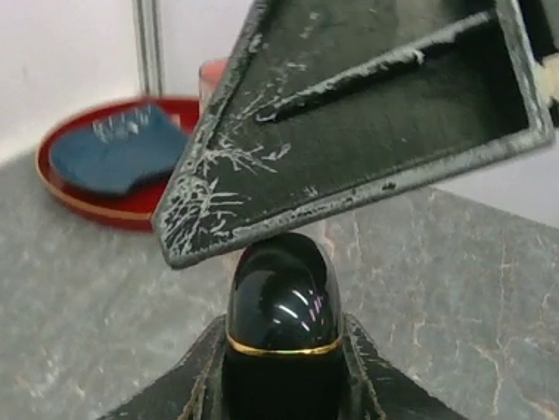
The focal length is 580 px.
1. What depth would a depth sensor at the camera report for pixel (180, 136)? Tell me briefly.
Approximately 74.0 centimetres.
2. Calculate the distance from pixel (136, 260) to pixel (180, 136). Tell me briefly.
Somewhere around 21.2 centimetres.
3. What's the as-the-crow-flies distance from pixel (83, 207) to pixel (369, 95)? Tell me briefly.
Approximately 55.3 centimetres.
4. i need the depth for pixel (308, 201)
Tell me briefly.
11.8 centimetres or so.
5. For this image, determine the depth of pixel (136, 260). Tell me briefly.
It's roughly 58.4 centimetres from the lens.
6. How far does pixel (316, 308) sit from pixel (148, 332)? Tell me briefly.
roughly 41.6 centimetres
